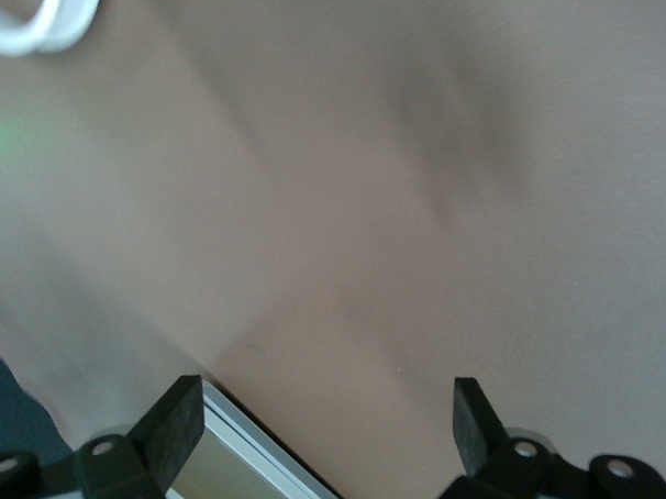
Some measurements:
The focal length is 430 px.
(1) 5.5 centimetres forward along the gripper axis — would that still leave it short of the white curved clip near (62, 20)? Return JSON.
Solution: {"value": true}
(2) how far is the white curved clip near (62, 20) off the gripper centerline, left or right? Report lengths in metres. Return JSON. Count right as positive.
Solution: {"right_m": -0.157}
